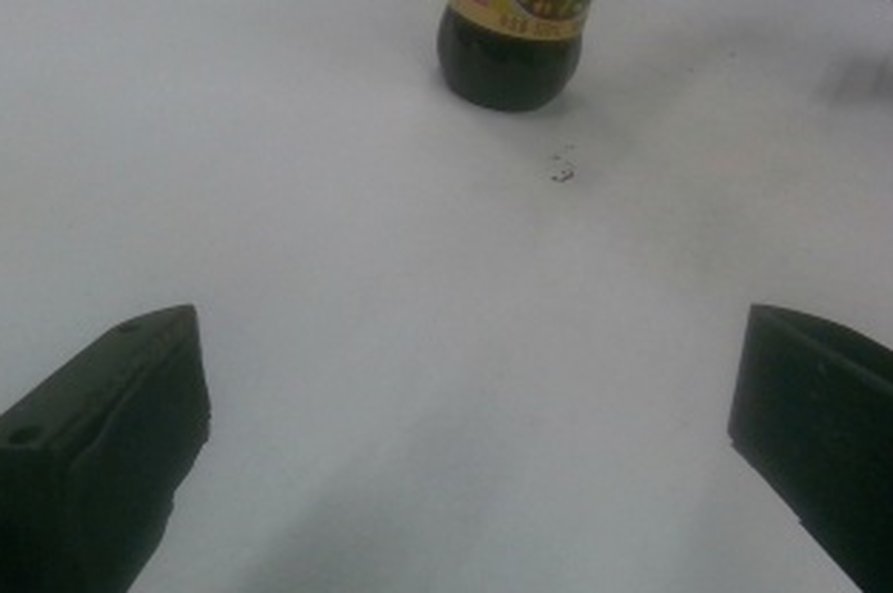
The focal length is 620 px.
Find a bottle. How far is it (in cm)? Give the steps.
Position in the image: (514, 15)
Endpoints: (448, 6), (580, 40)
Size in the image = √((580 − 448)² + (40 − 6)²) = 136 px
Actual size ≈ 5.9 cm
Depth = focal length × actual size / size in the image = 620 × 5.9 / 136 = 26.9 cm
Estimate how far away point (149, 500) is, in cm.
7.5
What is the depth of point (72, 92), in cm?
25.0
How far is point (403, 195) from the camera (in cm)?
23.2
